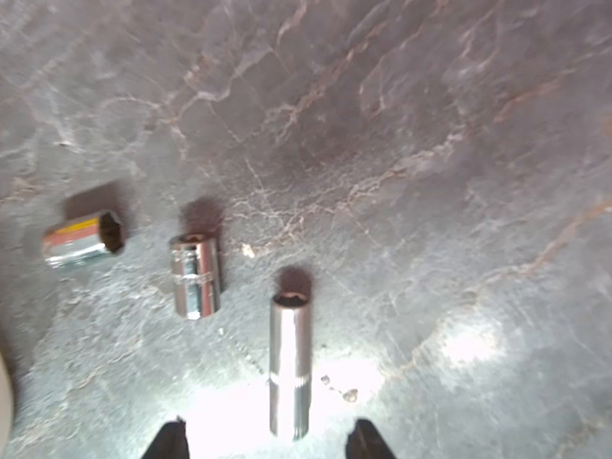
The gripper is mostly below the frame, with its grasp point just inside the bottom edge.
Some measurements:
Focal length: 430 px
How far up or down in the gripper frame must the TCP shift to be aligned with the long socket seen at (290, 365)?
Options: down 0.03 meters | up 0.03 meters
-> down 0.03 meters
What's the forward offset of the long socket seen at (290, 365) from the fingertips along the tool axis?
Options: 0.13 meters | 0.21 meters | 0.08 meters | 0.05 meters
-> 0.05 meters
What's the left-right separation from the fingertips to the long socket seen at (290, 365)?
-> right 0.01 meters
